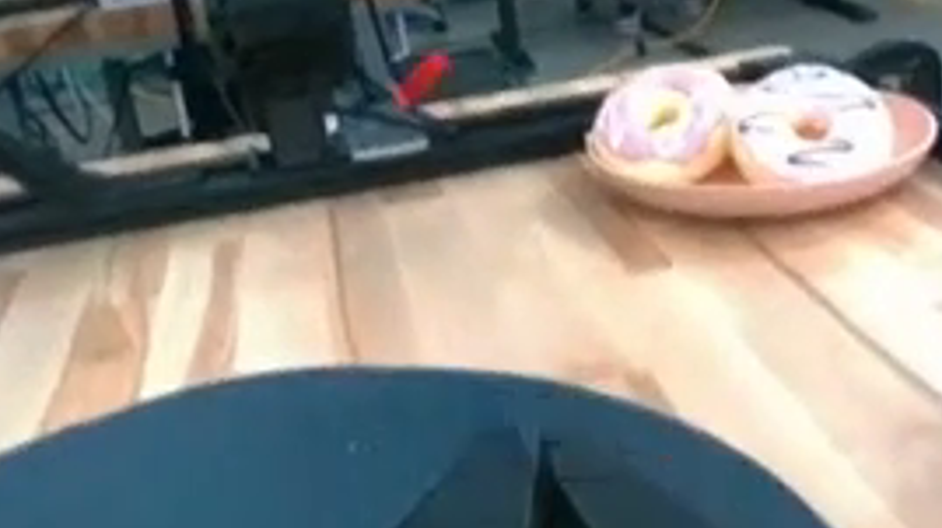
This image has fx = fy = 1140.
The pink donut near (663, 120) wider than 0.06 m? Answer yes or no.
Yes.
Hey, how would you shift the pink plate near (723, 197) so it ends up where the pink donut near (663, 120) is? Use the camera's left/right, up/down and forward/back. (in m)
Left: 0.019 m, up: 0.050 m, forward: 0.064 m.
